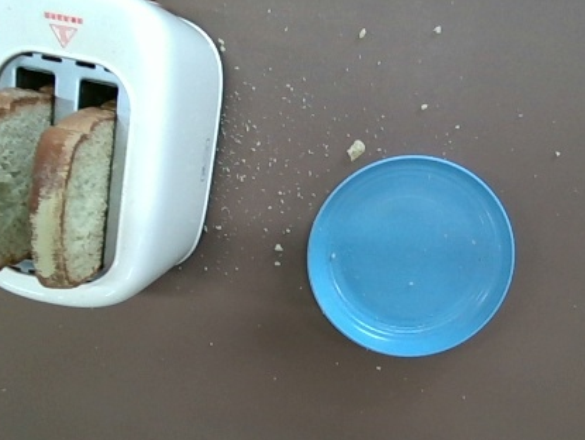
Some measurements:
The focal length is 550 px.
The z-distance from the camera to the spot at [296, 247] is 54.4 cm.
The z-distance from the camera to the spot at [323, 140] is 52.3 cm.
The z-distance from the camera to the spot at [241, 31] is 51.3 cm.
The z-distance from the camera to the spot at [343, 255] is 53.4 cm.
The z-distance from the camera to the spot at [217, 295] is 56.0 cm.
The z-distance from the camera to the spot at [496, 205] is 49.2 cm.
